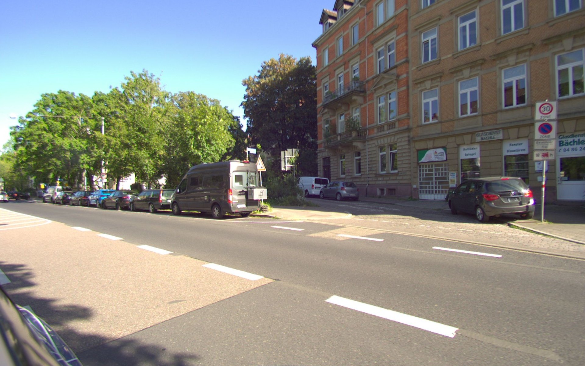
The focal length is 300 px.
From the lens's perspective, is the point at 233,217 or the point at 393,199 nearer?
the point at 233,217

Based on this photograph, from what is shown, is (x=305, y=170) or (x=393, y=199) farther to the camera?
(x=305, y=170)

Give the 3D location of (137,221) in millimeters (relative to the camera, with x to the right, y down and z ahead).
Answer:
(-6045, 1551, 12225)

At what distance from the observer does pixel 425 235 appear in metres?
8.62

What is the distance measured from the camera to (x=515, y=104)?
1607cm

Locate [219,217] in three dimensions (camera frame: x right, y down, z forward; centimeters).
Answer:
(-319, 158, 1409)

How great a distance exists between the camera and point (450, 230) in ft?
30.6

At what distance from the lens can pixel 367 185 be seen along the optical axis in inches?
983

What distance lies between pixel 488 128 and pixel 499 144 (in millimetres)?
1000

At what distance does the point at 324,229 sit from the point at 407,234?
2.46 m

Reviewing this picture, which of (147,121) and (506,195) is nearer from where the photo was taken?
(506,195)

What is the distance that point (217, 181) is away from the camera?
14.4m

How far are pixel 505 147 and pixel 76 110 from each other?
1608 inches

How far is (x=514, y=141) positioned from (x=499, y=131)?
911 mm

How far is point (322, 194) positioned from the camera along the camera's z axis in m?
24.6

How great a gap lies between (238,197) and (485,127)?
14269 millimetres

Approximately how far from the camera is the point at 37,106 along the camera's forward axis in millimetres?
38346

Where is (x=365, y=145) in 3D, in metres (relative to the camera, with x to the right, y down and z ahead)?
(6.49, -2.98, 25.54)

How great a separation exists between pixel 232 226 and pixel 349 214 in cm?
604

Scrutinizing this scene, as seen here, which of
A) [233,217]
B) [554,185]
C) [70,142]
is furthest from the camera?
[70,142]

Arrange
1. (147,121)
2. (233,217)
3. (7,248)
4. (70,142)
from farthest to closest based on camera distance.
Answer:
1. (70,142)
2. (147,121)
3. (233,217)
4. (7,248)

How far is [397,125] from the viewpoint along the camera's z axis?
861 inches

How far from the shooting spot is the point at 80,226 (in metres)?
10.6
